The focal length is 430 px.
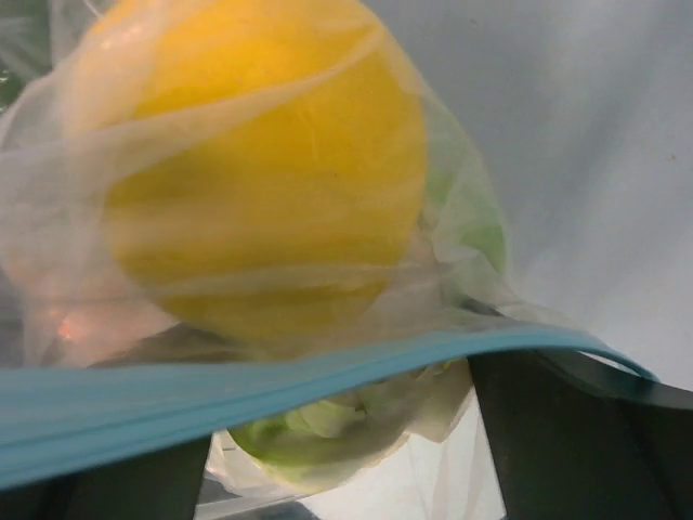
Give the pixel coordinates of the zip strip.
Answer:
(217,392)

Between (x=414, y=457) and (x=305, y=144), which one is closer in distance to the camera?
(x=305, y=144)

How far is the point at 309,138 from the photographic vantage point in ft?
0.310

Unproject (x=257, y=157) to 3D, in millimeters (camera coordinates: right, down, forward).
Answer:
(-21, -23, 94)

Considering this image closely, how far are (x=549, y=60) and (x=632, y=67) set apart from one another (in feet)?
0.101

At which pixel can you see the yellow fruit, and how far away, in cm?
[260,163], 9.4 cm

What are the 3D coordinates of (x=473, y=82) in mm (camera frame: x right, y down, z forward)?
(56, -82, 192)

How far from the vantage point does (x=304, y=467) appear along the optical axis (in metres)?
0.116

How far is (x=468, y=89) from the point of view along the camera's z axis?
19.3cm

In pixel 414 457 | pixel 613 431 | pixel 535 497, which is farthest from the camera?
pixel 414 457

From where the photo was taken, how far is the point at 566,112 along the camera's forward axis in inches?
7.00

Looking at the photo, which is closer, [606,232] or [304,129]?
[304,129]

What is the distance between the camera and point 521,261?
19.9 centimetres

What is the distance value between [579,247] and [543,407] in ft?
0.427

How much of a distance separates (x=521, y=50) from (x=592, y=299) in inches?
4.48

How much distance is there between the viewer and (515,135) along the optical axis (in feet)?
0.619

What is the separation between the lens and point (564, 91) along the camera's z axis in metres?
0.176

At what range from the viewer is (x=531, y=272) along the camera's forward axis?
19.8 centimetres

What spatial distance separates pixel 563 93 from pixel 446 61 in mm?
53
